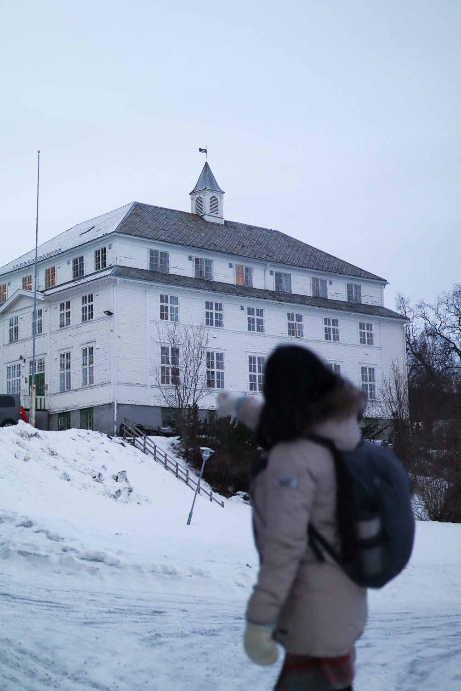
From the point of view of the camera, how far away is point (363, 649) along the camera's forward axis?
8.44 meters

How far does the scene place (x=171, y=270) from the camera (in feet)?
145

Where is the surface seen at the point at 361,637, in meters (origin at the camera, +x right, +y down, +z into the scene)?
(1.47, 3.28, 8.98)

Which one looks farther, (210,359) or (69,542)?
(210,359)

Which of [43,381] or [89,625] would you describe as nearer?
[89,625]

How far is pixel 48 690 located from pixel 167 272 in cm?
3841

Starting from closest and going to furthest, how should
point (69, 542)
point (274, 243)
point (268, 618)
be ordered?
point (268, 618), point (69, 542), point (274, 243)

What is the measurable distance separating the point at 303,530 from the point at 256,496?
320mm

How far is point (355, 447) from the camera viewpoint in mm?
3639

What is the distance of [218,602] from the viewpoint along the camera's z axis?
1164 cm

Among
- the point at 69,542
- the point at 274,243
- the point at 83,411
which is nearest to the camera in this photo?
the point at 69,542

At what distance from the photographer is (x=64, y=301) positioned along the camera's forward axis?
4444cm

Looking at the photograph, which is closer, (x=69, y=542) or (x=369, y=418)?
(x=69, y=542)

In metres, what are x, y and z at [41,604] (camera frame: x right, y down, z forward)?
(-2.43, 3.33, 10.29)

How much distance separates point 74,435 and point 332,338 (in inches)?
780

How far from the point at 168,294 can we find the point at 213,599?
3135cm

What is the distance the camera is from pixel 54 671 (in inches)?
268

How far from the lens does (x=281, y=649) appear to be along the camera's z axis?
8.33m

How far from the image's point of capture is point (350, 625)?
3.58m

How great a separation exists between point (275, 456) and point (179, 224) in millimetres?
44676

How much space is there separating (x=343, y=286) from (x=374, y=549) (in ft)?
159

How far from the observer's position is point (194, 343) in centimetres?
4225

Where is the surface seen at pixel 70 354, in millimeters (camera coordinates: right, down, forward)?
(-8660, 509, 43250)
